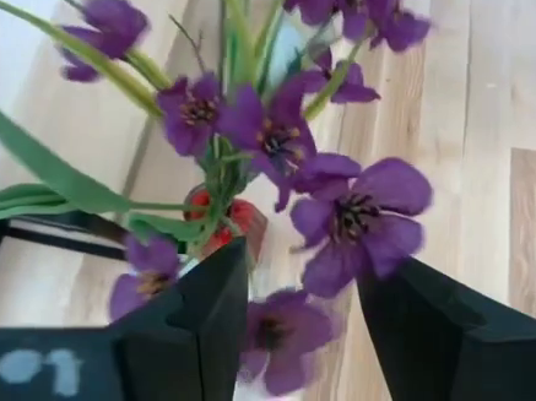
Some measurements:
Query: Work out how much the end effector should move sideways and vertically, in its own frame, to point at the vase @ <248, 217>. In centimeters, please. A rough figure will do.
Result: 3 cm to the left / 8 cm down
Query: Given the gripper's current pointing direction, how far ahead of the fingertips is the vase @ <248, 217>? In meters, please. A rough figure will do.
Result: 0.21 m
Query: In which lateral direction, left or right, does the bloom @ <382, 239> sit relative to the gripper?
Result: right
